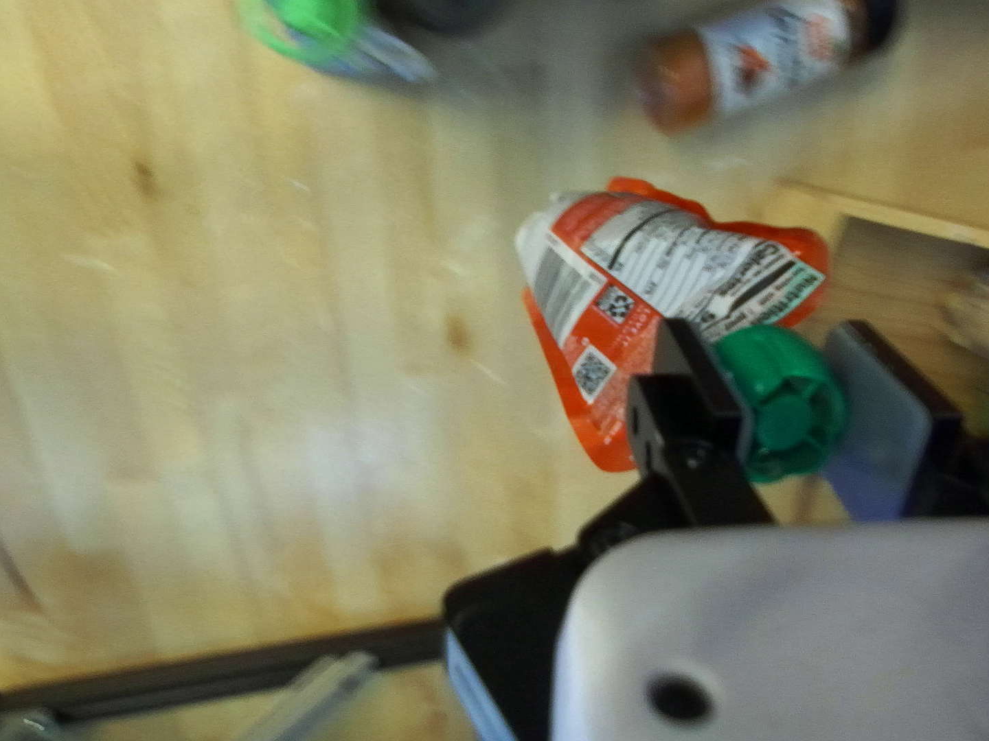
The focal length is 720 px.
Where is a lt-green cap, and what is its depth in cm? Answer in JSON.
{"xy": [779, 371], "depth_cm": 14.2}
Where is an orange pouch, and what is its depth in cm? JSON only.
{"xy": [632, 261], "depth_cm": 19.8}
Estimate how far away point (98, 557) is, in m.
0.42
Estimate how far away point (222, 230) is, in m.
0.36
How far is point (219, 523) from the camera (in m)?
0.42
